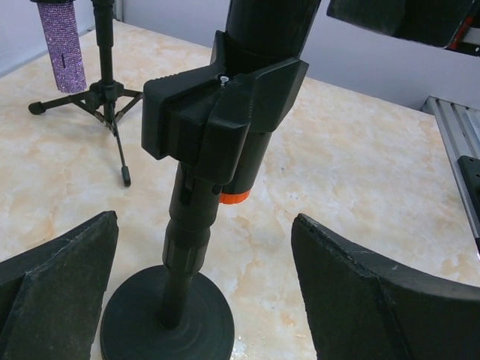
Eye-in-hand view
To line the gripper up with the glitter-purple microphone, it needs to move 16.3 cm left.
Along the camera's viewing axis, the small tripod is 39.3 cm out.
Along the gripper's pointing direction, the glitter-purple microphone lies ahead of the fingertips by 29.4 cm.
